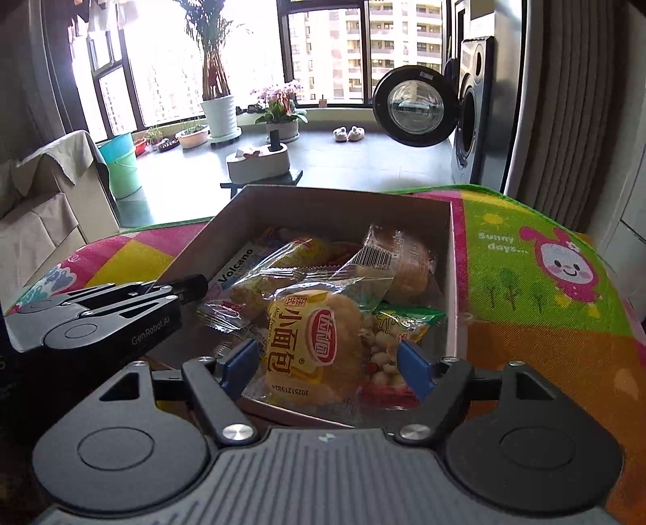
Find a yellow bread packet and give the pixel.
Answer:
(311, 343)

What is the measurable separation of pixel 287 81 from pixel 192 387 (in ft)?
9.04

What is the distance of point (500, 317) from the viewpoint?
218 millimetres

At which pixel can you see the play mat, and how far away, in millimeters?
[533, 263], 257 millimeters

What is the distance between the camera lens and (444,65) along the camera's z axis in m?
1.77

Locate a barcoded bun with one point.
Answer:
[404,263]

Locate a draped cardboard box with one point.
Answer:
(40, 210)

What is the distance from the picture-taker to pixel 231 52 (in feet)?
6.79

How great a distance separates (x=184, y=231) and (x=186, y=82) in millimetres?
3094

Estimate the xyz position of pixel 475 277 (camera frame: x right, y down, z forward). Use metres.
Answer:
(0.136, 0.004, 0.254)

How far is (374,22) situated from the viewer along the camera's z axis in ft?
5.67

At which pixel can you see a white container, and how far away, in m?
(259, 162), 1.064 m

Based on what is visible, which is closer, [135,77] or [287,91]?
[287,91]

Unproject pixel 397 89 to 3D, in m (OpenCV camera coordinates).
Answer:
(0.395, -1.039, 1.437)

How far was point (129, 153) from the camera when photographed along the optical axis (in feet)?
5.49

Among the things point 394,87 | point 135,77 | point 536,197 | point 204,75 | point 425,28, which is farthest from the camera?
point 135,77

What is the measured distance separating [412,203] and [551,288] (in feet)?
0.53

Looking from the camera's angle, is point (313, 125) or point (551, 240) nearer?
point (551, 240)

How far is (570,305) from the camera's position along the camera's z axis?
8.38 inches

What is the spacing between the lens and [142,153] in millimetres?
2590

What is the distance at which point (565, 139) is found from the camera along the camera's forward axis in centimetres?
54.5

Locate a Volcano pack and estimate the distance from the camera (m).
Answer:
(238,263), 0.259 m

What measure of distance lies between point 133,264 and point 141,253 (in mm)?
19
